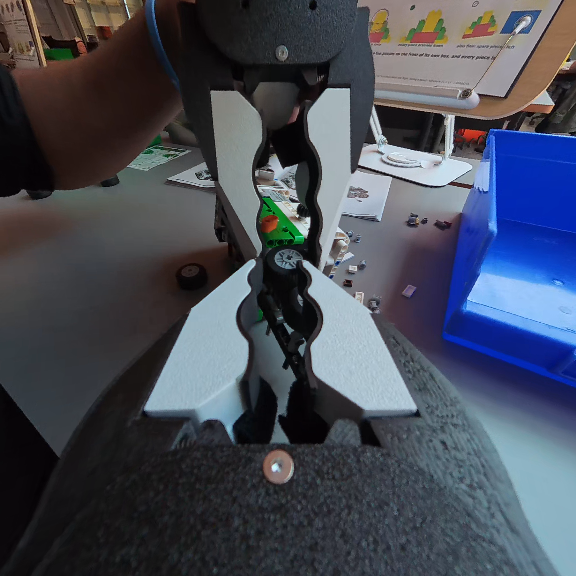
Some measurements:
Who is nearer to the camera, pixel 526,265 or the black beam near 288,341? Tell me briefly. The black beam near 288,341 sits closer.
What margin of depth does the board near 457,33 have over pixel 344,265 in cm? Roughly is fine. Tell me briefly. The board near 457,33 sits 7 centimetres further back.
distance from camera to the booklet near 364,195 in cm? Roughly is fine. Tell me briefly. Around 42 centimetres.
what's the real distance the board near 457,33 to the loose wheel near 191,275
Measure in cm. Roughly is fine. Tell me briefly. My estimate is 49 centimetres.
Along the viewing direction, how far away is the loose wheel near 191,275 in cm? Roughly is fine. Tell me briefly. 26 centimetres.
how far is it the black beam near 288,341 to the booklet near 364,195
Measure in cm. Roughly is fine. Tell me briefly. Around 35 centimetres.
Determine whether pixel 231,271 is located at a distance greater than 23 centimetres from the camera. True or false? true
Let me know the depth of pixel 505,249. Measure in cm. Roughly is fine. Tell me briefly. The camera is 31 centimetres from pixel 505,249.
